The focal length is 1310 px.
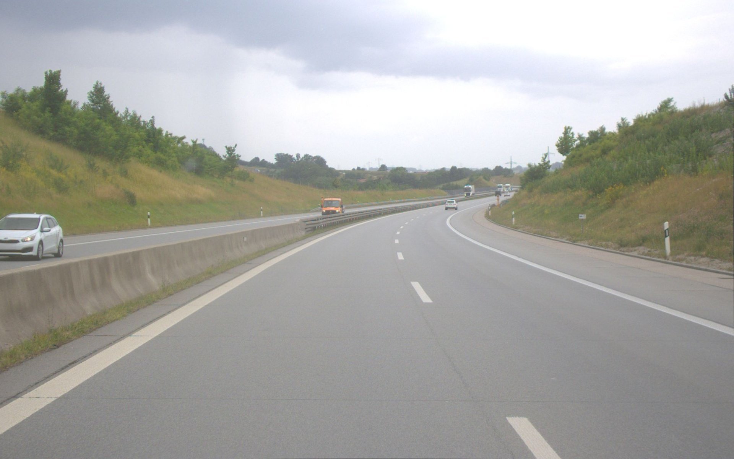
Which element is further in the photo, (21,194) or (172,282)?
(21,194)

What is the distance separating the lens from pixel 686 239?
44.7 meters

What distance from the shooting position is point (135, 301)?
1958 centimetres

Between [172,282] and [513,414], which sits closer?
[513,414]

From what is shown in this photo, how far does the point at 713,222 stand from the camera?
142 ft

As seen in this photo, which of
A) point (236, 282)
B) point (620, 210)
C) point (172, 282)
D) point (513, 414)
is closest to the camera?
point (513, 414)

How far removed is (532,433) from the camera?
9.01 meters

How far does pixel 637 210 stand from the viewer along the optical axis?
211 ft

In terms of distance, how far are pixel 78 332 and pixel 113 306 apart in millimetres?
3185

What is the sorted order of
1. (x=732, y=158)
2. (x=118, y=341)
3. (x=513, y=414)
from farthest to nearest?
(x=732, y=158)
(x=118, y=341)
(x=513, y=414)

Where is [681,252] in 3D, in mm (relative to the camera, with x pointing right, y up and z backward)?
(9739, -852, -40226)

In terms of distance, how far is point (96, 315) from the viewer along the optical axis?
666 inches

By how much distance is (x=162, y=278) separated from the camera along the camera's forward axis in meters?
23.0

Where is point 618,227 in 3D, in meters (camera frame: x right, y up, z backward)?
(11.49, -0.12, -59.21)

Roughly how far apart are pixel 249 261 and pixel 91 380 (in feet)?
75.0

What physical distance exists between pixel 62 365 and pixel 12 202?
64.5 meters

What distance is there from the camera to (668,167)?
72.2m

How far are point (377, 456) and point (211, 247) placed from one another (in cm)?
2247

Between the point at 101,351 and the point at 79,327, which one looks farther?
the point at 79,327

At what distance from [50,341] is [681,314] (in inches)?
380

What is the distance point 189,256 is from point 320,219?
146 ft

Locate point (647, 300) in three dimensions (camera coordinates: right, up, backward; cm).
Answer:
(479, -128, -2224)

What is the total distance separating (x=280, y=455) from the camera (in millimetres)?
8134
